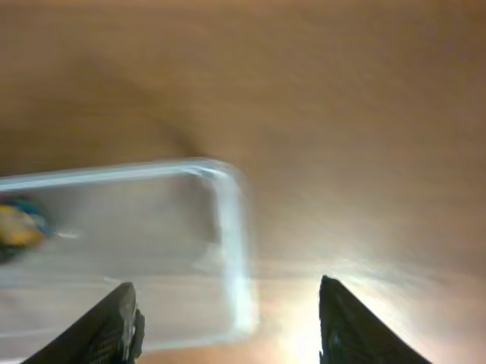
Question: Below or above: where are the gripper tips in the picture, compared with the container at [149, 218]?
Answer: below

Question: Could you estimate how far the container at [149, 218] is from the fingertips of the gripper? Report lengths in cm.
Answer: 24 cm

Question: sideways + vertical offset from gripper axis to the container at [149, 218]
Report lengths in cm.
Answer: left: 7 cm and down: 10 cm

